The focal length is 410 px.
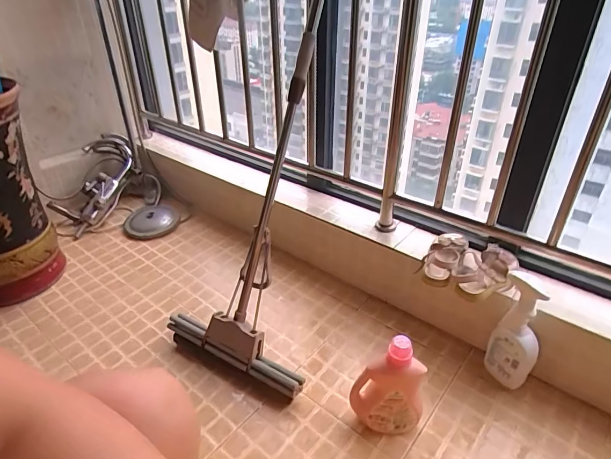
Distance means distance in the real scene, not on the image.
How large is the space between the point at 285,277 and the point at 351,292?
227 millimetres

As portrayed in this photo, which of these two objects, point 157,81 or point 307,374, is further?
point 157,81

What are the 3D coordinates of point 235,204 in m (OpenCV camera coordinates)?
(-0.262, -0.093, 1.539)

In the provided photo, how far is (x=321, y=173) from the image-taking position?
1.289 metres

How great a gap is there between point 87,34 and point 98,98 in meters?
0.231

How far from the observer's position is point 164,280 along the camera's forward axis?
4.390ft

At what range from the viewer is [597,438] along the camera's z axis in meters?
0.886

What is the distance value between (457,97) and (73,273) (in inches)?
50.57

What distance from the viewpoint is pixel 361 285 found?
1.285m

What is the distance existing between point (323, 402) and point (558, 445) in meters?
0.511

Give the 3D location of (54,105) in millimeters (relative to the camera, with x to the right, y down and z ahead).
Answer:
(-932, -460, 1529)

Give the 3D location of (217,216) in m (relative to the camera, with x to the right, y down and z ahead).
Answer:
(-0.345, -0.051, 1.609)

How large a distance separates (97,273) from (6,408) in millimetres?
1211

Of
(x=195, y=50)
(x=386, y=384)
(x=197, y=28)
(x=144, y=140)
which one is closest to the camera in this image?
(x=386, y=384)

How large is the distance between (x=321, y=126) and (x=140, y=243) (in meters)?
0.767

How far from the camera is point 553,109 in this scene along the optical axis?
98.6 centimetres

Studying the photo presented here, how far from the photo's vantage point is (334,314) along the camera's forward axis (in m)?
1.219

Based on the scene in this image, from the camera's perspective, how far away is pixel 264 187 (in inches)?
63.34

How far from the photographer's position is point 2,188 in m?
1.052

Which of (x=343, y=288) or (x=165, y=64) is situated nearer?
(x=343, y=288)

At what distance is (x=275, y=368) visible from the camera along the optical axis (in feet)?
3.194

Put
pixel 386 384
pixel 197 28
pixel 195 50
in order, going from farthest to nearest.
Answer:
pixel 195 50 > pixel 197 28 > pixel 386 384

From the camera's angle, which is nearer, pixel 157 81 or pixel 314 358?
pixel 314 358
